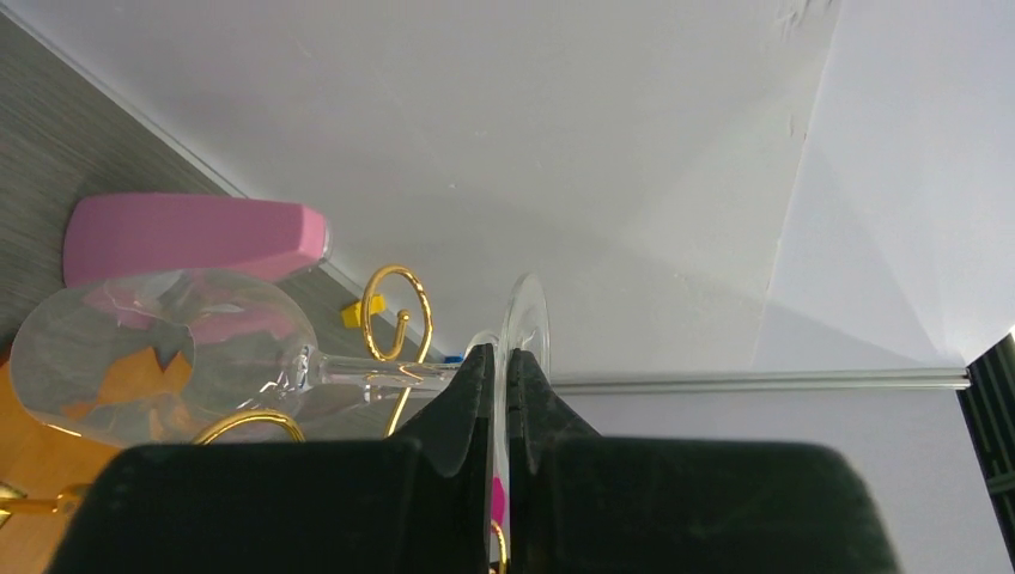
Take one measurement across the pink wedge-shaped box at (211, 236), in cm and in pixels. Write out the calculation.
True size ≈ 21.1 cm
Edges: (65, 240), (328, 234)
Apparent size = √((328 − 65)² + (240 − 234)²) = 263 px
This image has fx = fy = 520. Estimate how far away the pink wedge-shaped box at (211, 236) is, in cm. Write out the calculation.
Distance from the camera = focal length × true size / apparent size = 520 × 21.1 / 263 = 41.7 cm
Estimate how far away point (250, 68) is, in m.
0.437
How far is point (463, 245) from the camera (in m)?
0.675
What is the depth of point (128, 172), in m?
0.459
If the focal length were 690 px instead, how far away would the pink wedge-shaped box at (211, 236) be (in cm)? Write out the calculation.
Distance from the camera = focal length × true size / apparent size = 690 × 21.1 / 263 = 55.4 cm
